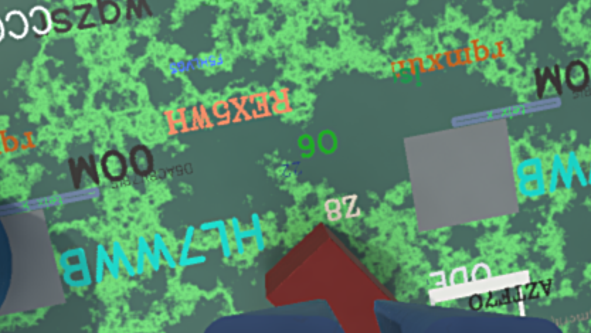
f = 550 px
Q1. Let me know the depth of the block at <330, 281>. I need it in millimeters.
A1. 268mm.

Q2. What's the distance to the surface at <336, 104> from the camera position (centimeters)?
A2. 29.4cm.

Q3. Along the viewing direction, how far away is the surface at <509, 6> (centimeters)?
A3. 29.4cm.

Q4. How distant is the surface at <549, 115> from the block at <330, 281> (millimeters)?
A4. 151mm.

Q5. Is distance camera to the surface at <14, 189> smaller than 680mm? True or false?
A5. True.

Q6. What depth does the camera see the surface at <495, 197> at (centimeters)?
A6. 30.6cm.

